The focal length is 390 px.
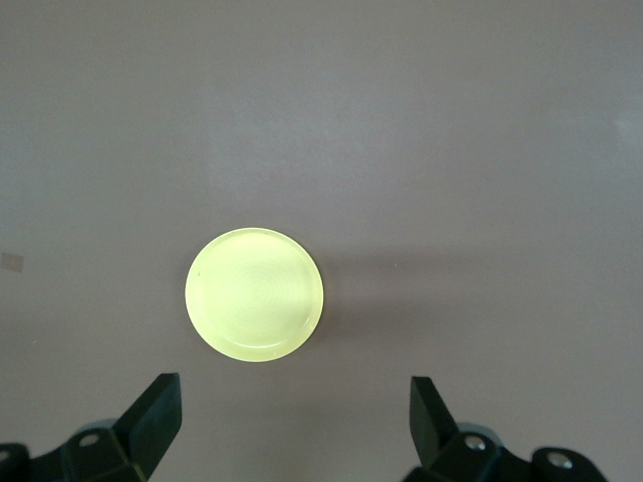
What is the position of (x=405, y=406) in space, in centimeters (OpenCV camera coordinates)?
(12.1, 24.0, 56.1)

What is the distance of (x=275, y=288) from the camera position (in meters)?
0.539

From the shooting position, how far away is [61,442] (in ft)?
1.860

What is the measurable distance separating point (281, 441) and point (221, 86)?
504 mm

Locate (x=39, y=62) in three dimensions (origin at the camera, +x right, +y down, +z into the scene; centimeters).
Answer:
(-36.4, -23.2, 50.4)

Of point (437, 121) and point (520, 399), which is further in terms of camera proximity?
point (520, 399)

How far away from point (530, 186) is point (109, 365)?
2.091 ft

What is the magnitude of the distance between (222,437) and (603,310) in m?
0.576

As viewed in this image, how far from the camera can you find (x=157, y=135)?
1.690 ft

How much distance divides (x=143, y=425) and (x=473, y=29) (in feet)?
1.843

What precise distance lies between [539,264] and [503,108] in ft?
0.718

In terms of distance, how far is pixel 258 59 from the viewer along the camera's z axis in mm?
503

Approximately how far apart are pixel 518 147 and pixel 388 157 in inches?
6.89

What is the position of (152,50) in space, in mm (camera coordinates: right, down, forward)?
(-217, -246, 502)

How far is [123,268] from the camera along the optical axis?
53.7cm

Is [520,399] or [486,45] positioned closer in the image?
[486,45]

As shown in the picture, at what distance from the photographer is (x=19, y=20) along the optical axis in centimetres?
49.8

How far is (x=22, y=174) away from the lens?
20.53 inches

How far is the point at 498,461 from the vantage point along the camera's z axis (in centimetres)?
9.8

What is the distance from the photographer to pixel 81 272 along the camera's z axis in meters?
0.538
